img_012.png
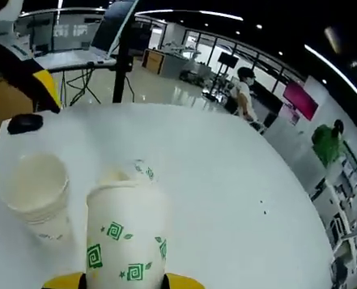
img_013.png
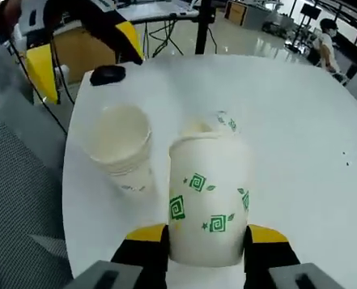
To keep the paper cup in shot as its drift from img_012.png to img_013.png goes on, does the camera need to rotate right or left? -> Right.
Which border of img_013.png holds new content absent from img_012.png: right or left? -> Left.
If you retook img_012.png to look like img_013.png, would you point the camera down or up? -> Down.
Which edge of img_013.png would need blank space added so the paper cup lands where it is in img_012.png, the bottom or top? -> Top.
